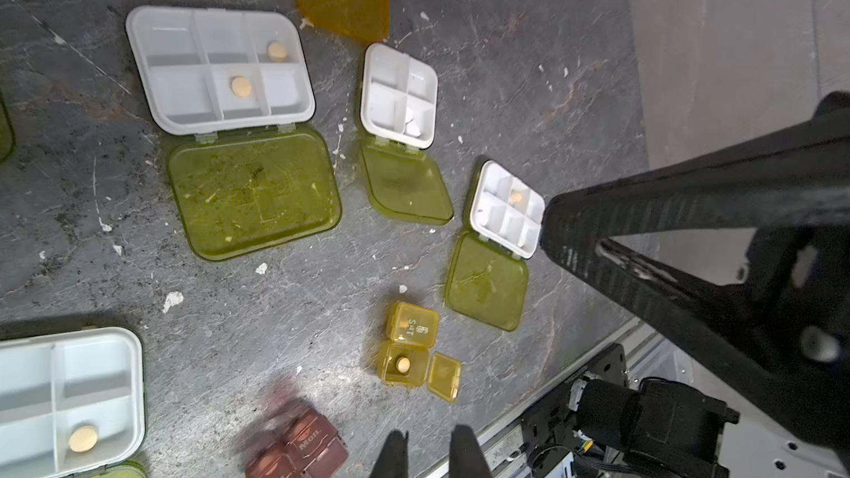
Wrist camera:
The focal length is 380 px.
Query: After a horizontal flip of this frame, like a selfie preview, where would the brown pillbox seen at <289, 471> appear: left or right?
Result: Right
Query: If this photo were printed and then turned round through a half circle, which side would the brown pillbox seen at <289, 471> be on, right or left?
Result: Right
